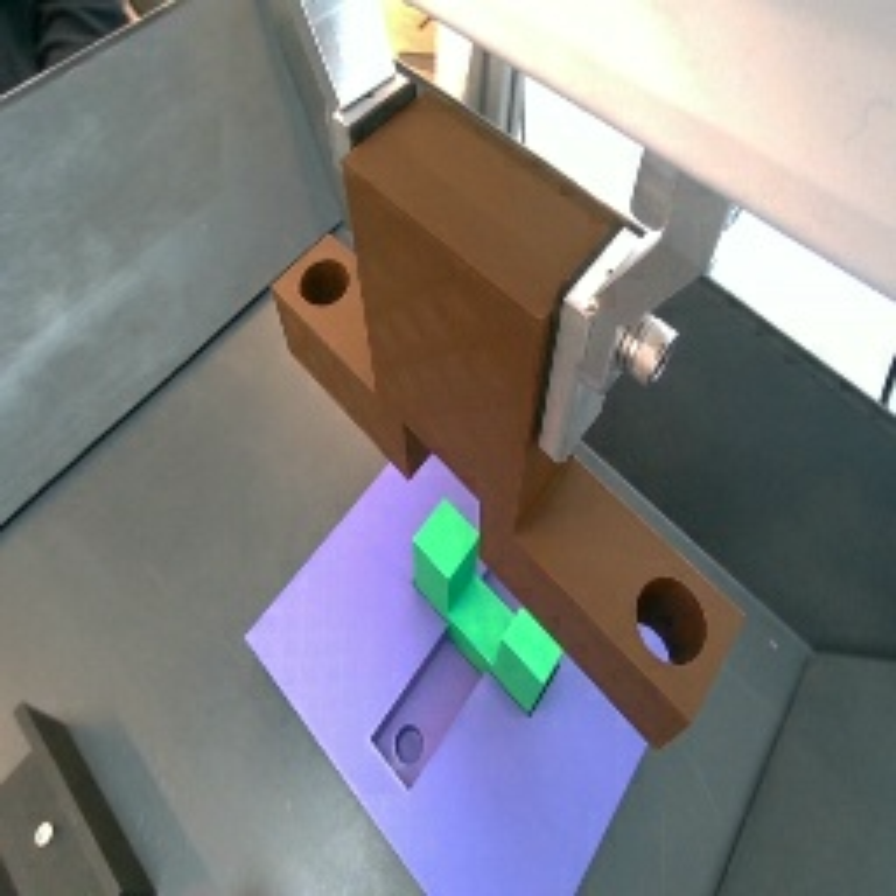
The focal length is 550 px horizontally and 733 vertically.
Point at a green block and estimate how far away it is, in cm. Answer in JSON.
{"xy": [446, 547], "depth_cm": 33.6}
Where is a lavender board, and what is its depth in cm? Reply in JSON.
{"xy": [498, 799], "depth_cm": 32.8}
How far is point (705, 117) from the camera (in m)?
0.07
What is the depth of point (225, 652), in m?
0.41
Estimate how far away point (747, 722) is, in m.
0.40
